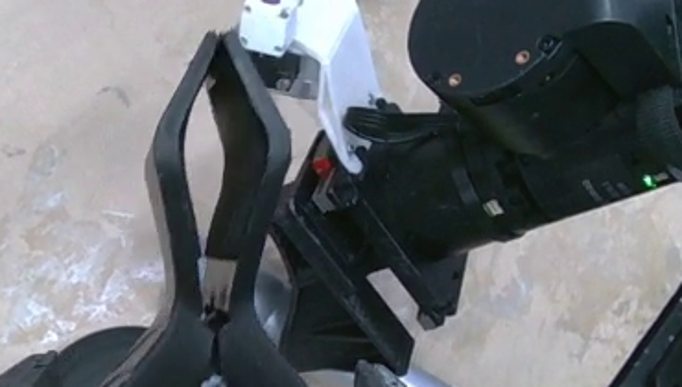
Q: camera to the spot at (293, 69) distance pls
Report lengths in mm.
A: about 322mm
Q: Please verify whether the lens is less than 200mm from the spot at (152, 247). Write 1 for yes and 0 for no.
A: 0
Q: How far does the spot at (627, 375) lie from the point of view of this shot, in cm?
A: about 49.9cm
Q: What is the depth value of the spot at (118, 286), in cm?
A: about 42.1cm
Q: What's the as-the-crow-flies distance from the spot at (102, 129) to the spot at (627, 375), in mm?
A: about 349mm
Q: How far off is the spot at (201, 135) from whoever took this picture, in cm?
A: about 46.3cm
